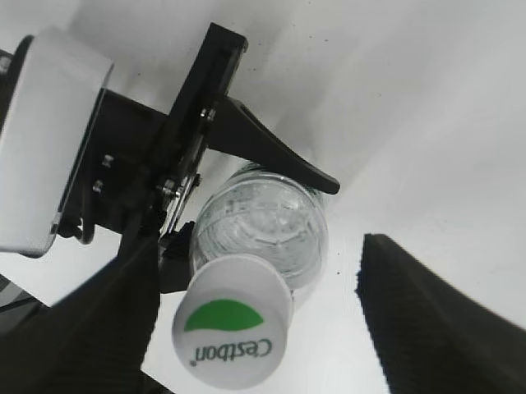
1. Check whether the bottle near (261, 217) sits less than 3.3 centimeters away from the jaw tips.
no
